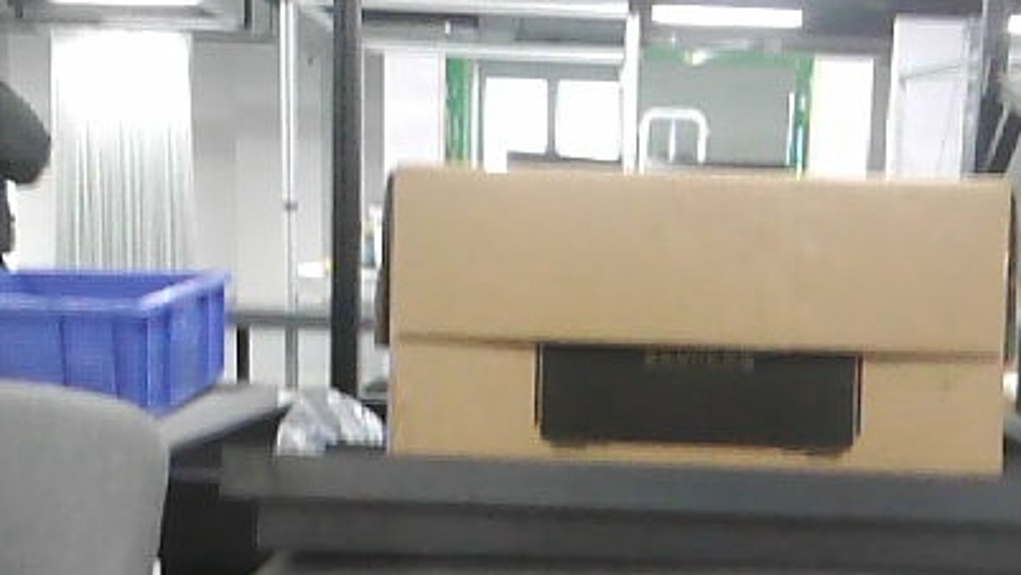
### In this image, is the cardboard box seen at x=696, y=319 narrower than 0.3 m?
Yes.

### What is the maximum extent of the cardboard box seen at x=696, y=319? (Unit: m) Roughly is fine.
Approx. 0.45 m.

